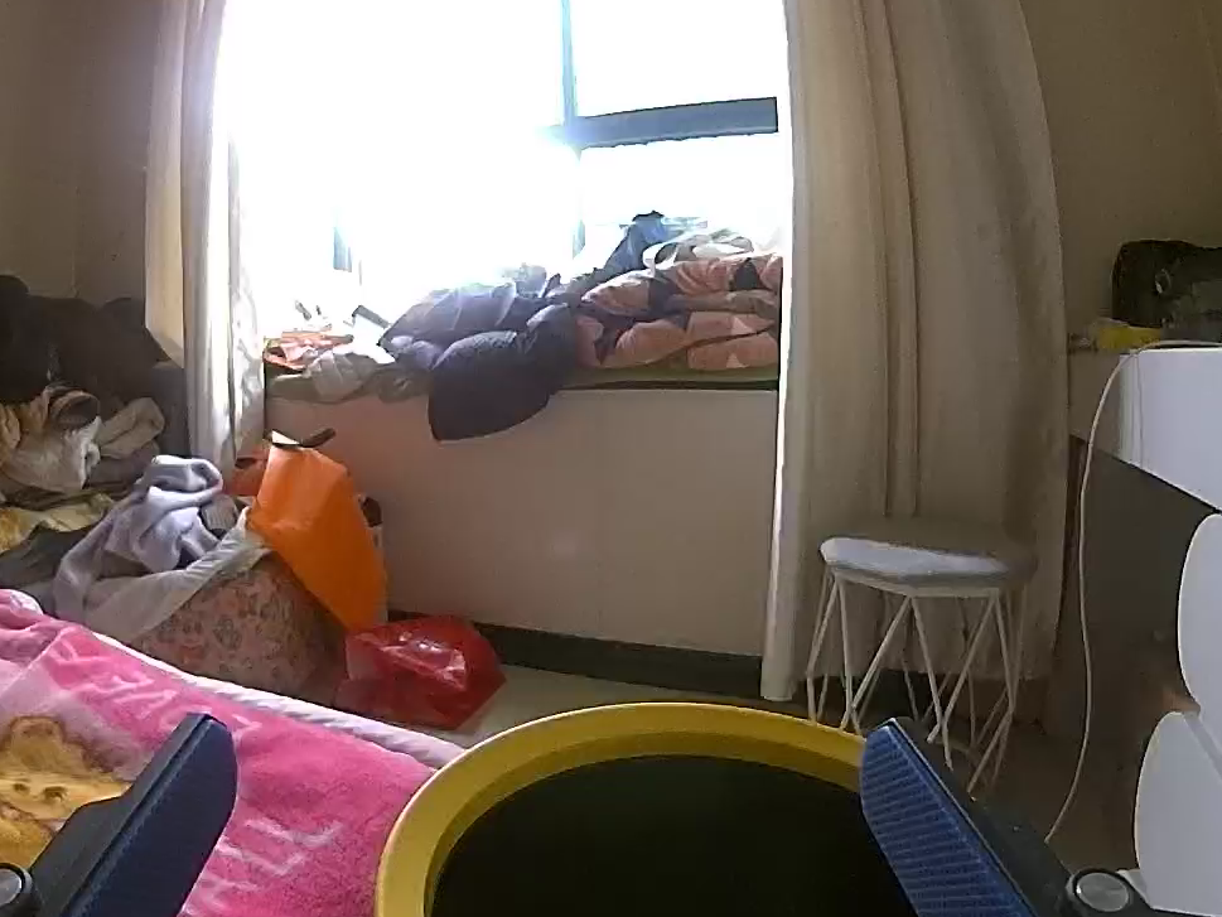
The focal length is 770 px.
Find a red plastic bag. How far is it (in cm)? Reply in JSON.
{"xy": [425, 670], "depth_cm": 158.1}
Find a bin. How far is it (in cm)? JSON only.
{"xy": [571, 881], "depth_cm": 35.8}
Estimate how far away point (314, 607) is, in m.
1.68
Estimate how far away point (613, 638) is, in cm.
171.0
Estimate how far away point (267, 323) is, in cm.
205.6
